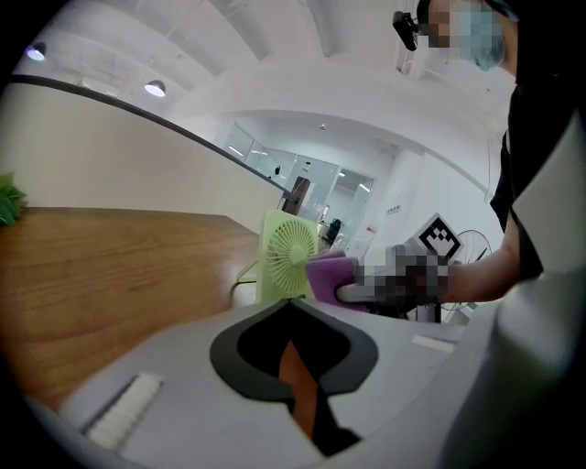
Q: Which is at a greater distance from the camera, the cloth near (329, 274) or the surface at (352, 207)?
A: the surface at (352, 207)
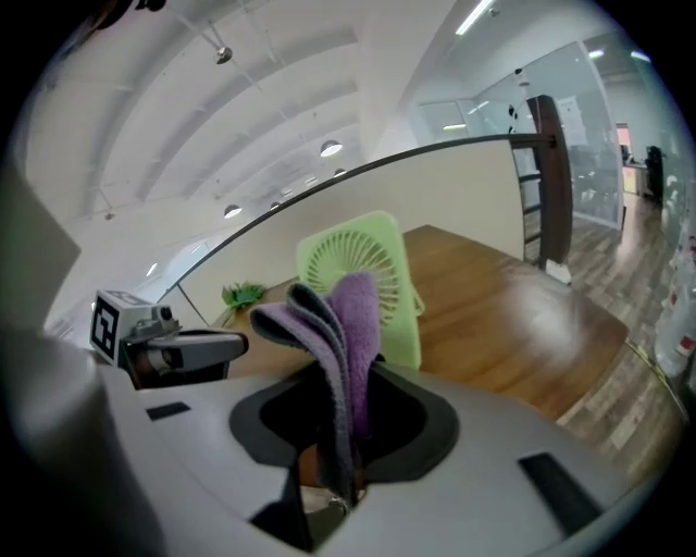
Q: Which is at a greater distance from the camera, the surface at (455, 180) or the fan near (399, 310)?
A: the surface at (455, 180)
